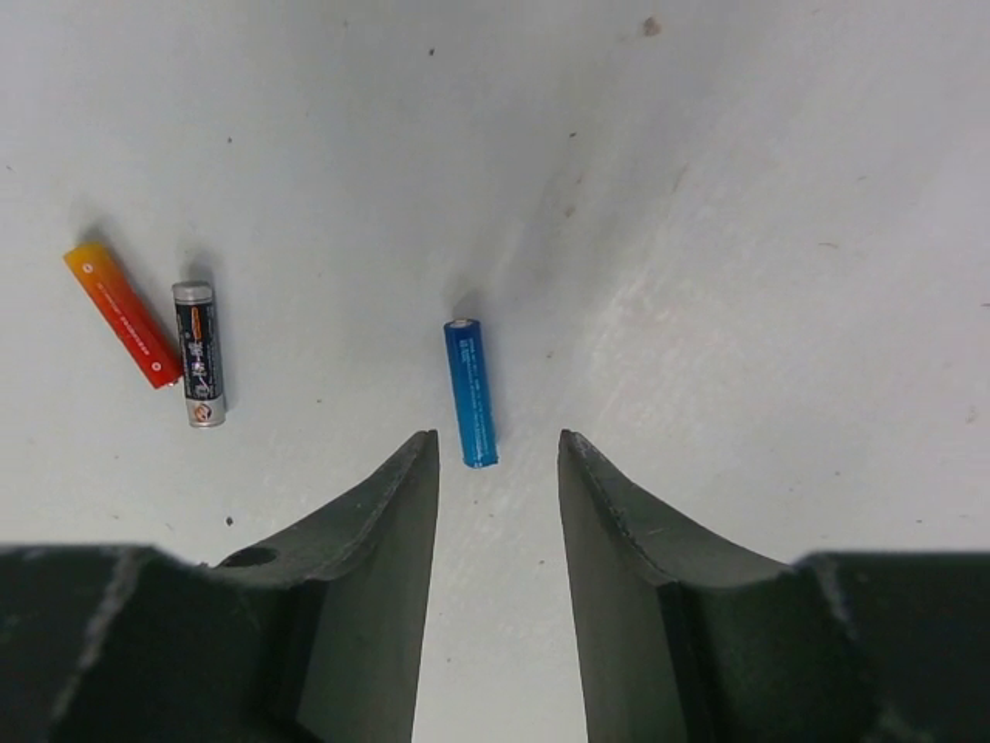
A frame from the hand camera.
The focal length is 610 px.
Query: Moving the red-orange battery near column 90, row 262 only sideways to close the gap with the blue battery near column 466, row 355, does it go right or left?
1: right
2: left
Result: 1
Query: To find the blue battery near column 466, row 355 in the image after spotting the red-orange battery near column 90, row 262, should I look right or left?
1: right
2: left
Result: 1
